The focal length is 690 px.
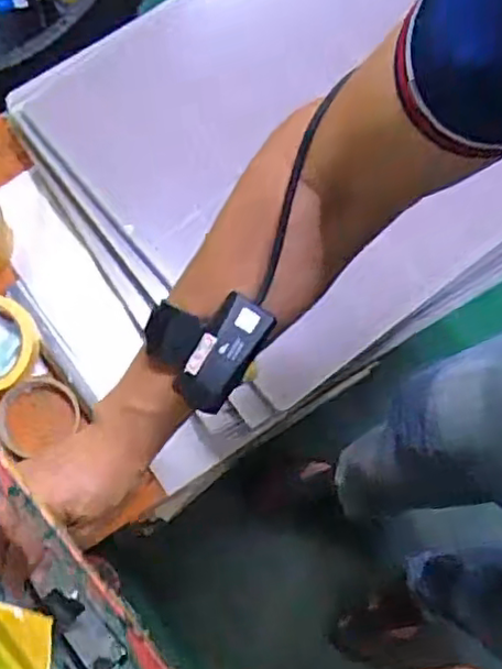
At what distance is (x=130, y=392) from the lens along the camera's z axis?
0.47 metres

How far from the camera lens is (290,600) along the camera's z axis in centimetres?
128.5

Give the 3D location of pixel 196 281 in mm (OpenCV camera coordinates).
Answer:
(-36, -32, 450)

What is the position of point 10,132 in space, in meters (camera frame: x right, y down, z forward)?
(-0.270, -0.222, 0.788)

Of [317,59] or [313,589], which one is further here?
[313,589]

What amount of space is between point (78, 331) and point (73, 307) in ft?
0.09

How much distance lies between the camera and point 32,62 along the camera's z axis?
0.96 metres

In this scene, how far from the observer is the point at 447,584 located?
1.06m

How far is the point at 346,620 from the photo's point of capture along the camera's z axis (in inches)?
50.55

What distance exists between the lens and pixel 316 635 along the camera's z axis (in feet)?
4.19

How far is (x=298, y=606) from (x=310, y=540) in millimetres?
130

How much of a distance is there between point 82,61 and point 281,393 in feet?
1.38

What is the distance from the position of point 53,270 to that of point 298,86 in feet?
1.36

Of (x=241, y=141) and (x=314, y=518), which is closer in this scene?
(x=241, y=141)

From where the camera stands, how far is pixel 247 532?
128.0 centimetres

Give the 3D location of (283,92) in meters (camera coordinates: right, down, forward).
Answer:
(0.036, -0.305, 0.971)

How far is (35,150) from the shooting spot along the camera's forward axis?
0.73m

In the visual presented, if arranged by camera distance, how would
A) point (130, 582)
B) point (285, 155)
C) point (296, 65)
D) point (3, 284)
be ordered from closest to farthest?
point (285, 155) → point (3, 284) → point (296, 65) → point (130, 582)

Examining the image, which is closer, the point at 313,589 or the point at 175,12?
the point at 175,12

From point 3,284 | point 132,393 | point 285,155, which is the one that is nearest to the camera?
point 285,155

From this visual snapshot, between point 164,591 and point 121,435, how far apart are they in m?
0.89

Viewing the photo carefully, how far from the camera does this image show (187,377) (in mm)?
415

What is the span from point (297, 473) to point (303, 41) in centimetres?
70.8
